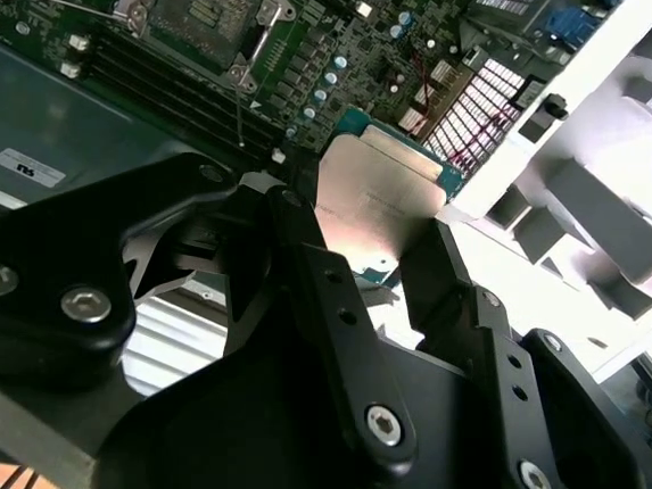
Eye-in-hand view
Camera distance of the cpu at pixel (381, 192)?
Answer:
It's roughly 14.9 centimetres from the lens.
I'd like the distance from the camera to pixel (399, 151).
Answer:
Depth: 13.8 centimetres.
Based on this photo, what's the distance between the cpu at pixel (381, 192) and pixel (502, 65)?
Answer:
Roughly 15.2 centimetres.
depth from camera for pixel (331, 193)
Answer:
About 14.8 centimetres.
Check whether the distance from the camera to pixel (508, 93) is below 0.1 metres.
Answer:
No.
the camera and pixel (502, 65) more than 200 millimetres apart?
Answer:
Yes.
